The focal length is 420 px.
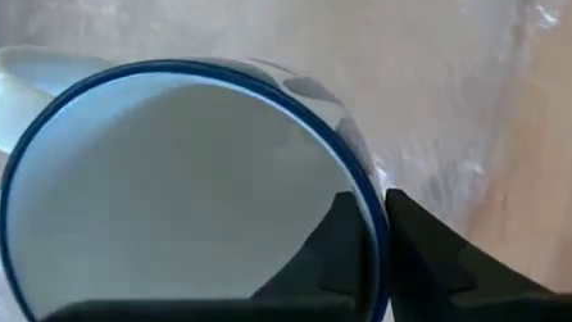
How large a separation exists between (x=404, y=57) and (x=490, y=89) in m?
0.056

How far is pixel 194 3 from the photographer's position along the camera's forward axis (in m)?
0.248

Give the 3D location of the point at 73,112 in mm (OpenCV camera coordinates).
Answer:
(-49, -11, 101)

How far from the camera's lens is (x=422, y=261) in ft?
0.220

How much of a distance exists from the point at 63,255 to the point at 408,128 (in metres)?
0.188

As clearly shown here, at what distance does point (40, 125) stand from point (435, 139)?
203 mm

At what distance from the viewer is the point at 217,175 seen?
11.4cm

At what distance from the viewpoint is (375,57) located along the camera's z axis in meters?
0.240

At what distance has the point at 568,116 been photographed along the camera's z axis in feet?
0.763

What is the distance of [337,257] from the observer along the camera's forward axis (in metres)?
0.069

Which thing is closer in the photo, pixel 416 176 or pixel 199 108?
pixel 199 108

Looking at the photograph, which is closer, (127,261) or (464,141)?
(127,261)

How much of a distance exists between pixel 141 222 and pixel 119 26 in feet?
0.576

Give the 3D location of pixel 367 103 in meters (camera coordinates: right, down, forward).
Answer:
(0.049, -0.035, 0.243)

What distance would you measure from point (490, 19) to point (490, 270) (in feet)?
0.707

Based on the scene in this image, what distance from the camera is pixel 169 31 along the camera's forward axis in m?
0.251

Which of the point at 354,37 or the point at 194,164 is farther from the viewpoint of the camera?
the point at 354,37

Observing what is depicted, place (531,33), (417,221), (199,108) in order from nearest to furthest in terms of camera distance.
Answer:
(417,221), (199,108), (531,33)

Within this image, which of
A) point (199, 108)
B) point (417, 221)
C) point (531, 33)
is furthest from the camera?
point (531, 33)

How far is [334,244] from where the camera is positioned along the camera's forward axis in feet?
0.245

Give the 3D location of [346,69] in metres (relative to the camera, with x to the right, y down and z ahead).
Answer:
(0.037, -0.054, 0.243)

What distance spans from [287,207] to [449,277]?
57 millimetres

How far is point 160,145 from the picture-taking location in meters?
0.111
